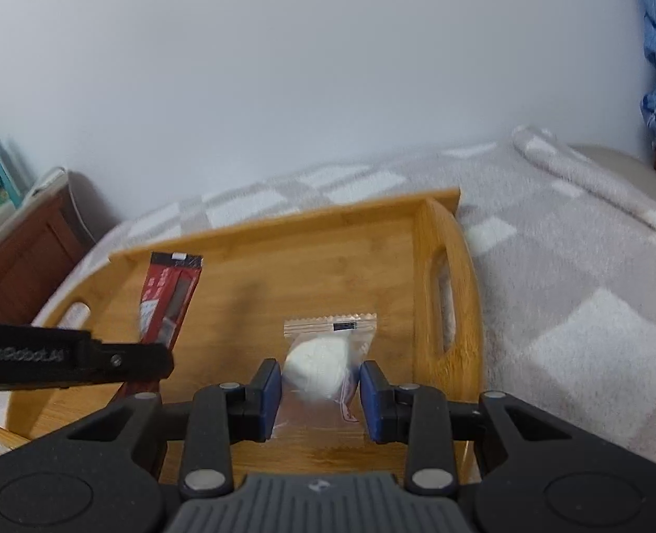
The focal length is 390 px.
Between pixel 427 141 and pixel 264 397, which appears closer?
pixel 264 397

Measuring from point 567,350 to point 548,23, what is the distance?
41.6cm

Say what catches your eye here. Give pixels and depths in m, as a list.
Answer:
- bed (587, 307): 0.204 m

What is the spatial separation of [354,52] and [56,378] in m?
0.476

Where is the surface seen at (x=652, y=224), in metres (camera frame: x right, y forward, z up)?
(0.268, 0.238, 0.036)

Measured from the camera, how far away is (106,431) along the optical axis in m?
0.072

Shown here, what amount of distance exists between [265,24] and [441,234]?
38.1cm

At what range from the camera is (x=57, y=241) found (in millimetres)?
558

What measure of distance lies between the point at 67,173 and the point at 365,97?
545 millimetres

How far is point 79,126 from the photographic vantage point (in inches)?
21.93

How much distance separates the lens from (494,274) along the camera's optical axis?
25.1cm

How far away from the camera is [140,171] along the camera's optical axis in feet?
1.976

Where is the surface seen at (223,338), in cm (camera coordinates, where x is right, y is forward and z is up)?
(-7.3, 26.3, -5.0)

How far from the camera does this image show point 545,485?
0.162ft

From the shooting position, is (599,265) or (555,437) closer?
(555,437)

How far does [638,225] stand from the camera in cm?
24.7

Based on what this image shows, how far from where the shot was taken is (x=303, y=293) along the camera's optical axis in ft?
0.913

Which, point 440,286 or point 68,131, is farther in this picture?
point 68,131
